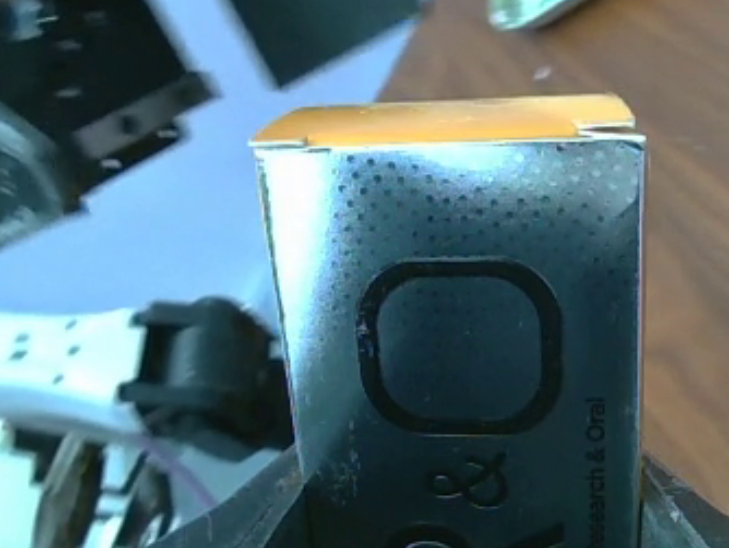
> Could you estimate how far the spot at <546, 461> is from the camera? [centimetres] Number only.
10.8
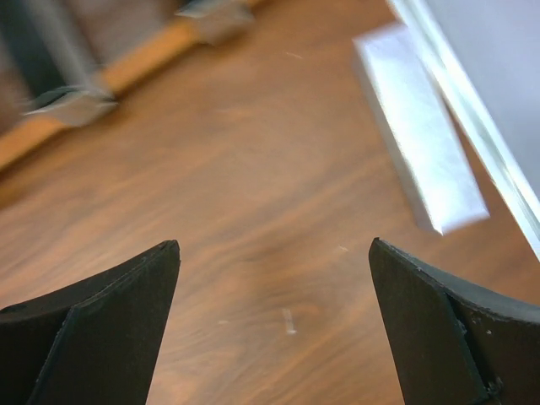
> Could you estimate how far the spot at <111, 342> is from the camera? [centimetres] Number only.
9.0
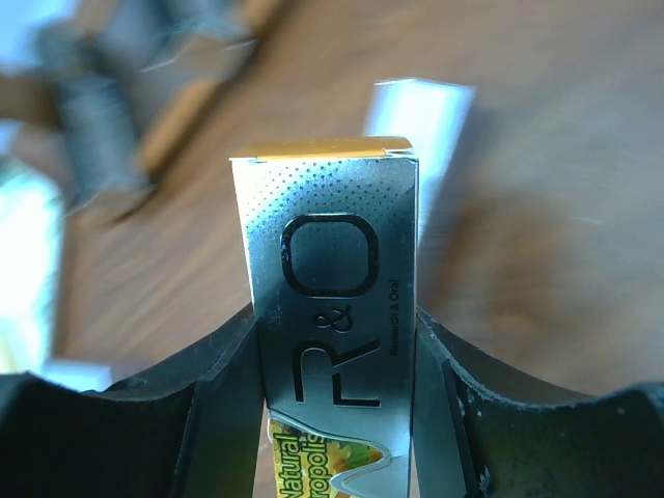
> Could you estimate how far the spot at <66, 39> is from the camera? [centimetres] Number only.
37.2
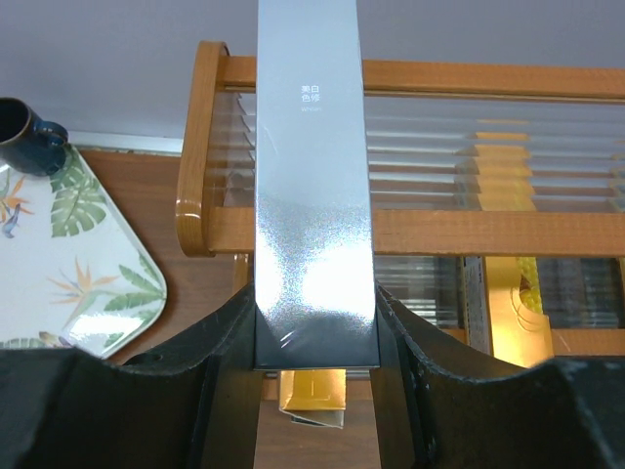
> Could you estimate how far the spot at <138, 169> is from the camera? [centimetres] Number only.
49.4
